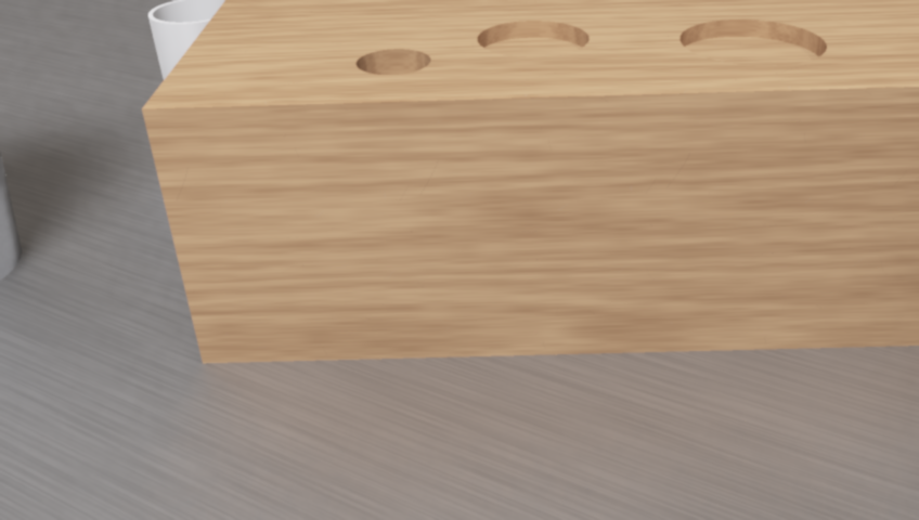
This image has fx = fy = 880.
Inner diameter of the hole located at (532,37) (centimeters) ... 2.9 centimetres
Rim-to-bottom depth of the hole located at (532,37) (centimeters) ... 0.5 centimetres
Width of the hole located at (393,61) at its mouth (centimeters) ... 1.8 centimetres
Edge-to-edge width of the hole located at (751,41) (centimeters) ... 3.5 centimetres
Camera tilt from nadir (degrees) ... 57°
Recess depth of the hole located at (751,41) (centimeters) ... 0.5 centimetres
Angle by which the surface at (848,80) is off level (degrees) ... 1°
